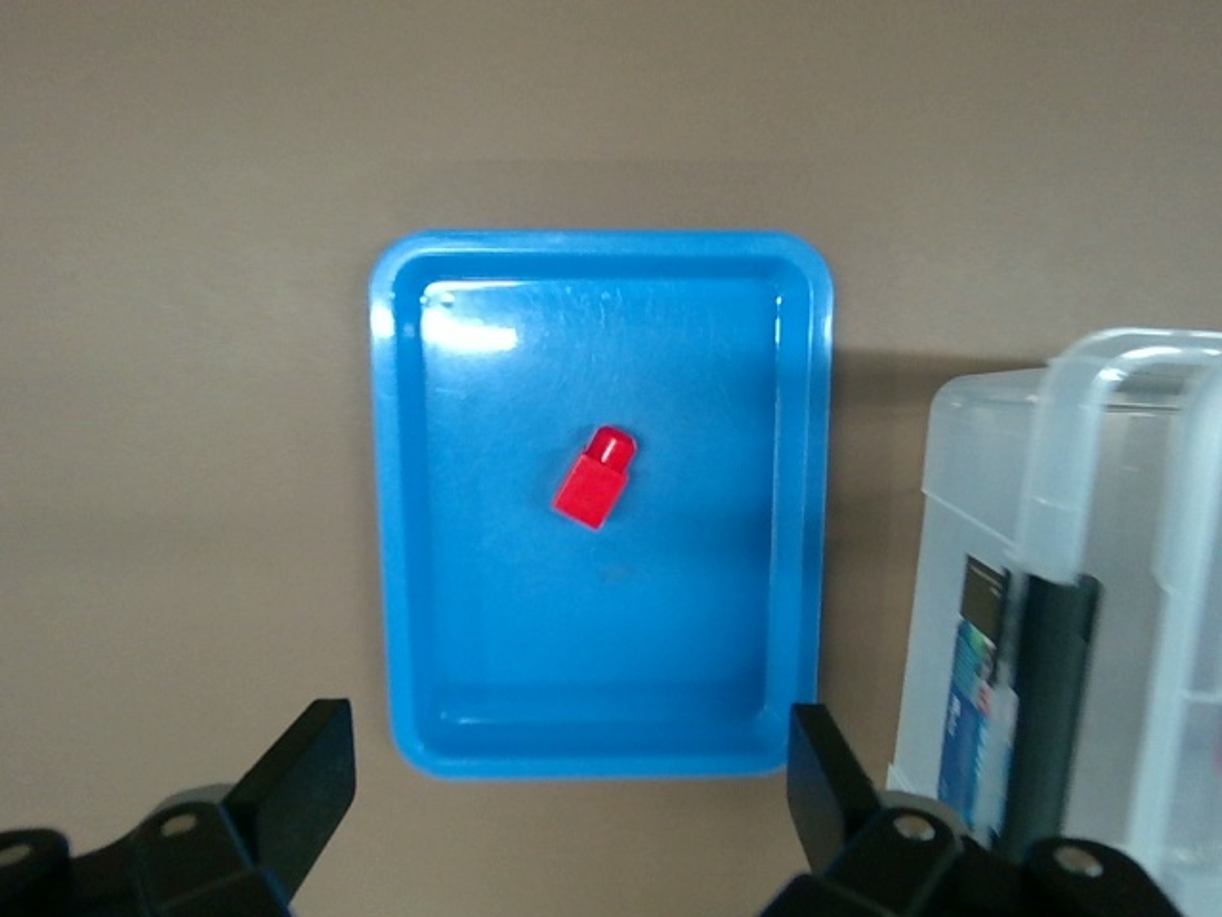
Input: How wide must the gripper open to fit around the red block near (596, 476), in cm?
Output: about 3.2 cm
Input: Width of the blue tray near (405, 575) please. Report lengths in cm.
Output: about 27.0 cm
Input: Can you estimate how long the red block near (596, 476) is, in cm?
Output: about 6.0 cm
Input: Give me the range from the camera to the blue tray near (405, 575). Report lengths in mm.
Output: about 450 mm
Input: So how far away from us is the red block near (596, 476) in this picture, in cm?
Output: about 43.5 cm
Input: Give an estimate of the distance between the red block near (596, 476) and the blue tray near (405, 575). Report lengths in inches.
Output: about 5.2 in
